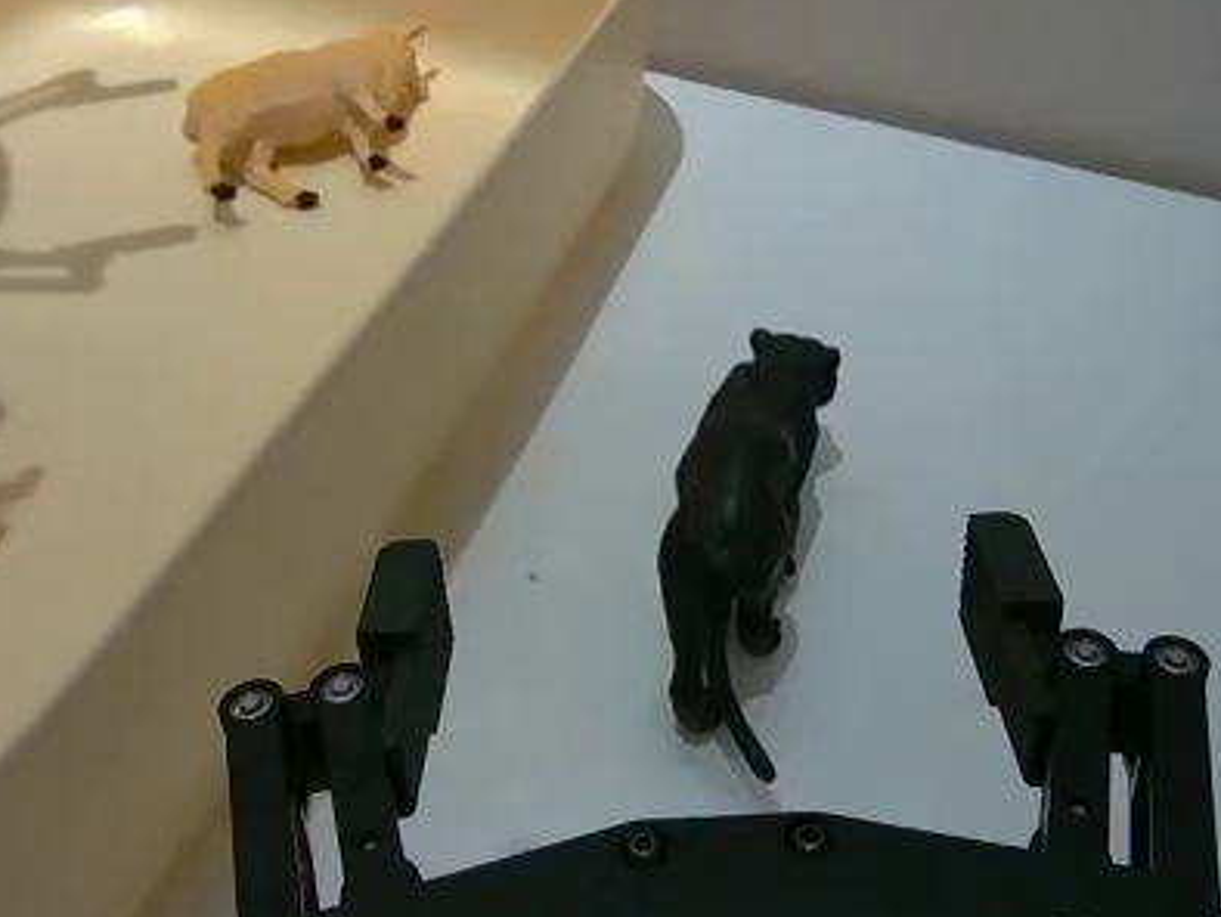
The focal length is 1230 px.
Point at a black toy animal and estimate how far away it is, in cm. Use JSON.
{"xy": [729, 531], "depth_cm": 23.0}
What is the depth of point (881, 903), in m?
0.109
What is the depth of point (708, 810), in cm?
24.9
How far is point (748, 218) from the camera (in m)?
0.387
